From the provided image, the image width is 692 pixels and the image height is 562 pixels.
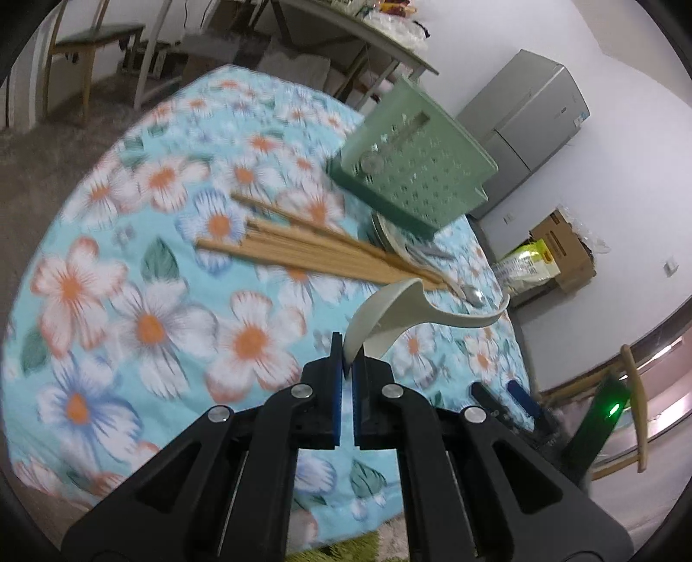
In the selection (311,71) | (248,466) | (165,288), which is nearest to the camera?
(248,466)

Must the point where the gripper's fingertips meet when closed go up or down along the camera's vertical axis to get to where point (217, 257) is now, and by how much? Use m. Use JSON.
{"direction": "up", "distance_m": 0.047}

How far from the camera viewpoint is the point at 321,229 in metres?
0.226

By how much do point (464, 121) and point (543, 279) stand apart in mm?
1494

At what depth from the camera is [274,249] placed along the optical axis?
18.6cm

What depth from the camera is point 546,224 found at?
1.440 meters

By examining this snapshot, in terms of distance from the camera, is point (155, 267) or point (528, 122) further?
point (528, 122)

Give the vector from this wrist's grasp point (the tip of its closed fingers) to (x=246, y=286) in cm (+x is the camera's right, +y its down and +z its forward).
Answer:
(-6.5, -2.8, 3.2)

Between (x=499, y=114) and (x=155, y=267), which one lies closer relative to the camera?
(x=155, y=267)

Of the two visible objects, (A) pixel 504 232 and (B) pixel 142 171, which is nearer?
(B) pixel 142 171

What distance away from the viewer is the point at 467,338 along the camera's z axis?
0.926 feet

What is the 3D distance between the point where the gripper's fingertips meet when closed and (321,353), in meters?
0.044

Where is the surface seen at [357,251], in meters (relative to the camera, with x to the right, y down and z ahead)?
(0.009, -0.021, 0.239)

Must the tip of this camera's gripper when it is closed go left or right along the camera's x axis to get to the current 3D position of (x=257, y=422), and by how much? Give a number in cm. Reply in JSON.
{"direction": "left", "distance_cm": 2.4}

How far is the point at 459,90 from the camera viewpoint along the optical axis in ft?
5.847

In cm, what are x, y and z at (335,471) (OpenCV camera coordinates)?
(-0.7, 11.8, 12.8)

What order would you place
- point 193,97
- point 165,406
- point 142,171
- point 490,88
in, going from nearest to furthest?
1. point 165,406
2. point 142,171
3. point 193,97
4. point 490,88

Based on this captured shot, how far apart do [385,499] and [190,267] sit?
0.196m

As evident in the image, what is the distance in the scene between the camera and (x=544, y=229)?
4.750ft

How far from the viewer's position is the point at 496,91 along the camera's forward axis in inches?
61.84

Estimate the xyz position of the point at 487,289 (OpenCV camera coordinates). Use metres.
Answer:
(0.223, 0.022, 0.384)

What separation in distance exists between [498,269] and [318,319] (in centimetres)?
163.2

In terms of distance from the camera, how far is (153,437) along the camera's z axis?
8.7 centimetres

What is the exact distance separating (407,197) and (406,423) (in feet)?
0.906

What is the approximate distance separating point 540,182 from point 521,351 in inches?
58.56

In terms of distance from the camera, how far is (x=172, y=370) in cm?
11.1

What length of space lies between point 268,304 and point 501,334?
33.0 cm
